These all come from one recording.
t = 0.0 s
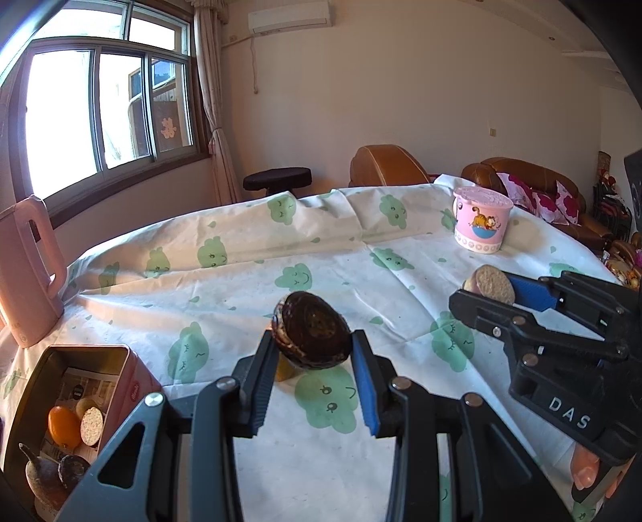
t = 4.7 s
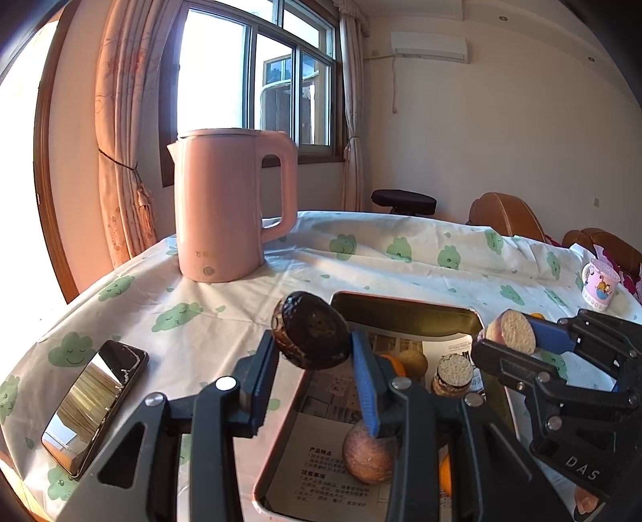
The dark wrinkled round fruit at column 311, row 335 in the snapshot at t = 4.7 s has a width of 1.6 in.
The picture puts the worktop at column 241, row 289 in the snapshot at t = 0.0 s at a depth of 11.1 in.
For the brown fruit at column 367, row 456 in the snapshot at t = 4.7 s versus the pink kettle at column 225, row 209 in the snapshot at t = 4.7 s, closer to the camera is the brown fruit.
